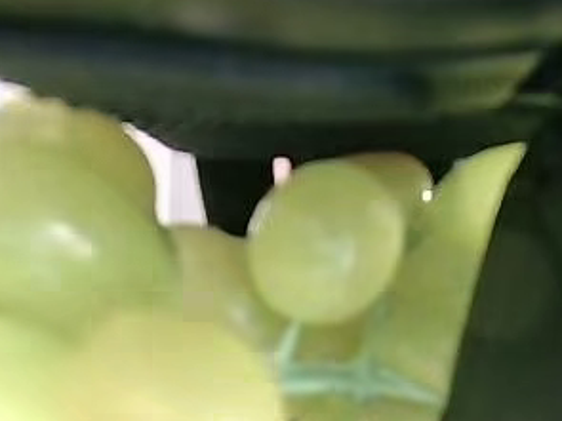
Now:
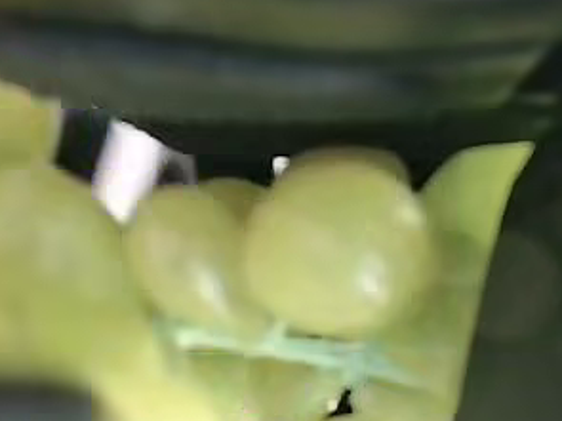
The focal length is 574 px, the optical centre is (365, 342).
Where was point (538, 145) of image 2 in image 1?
on the gripper
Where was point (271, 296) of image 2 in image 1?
moved
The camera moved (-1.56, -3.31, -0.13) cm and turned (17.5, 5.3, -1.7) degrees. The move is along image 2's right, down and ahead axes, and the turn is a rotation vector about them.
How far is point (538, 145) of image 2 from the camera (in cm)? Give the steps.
In image 1: it moves with the camera, so can't triangulate
Depth ≈ 6.5 cm
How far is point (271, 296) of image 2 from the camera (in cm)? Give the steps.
In image 1: it moved, so can't triangulate
Depth ≈ 8.1 cm
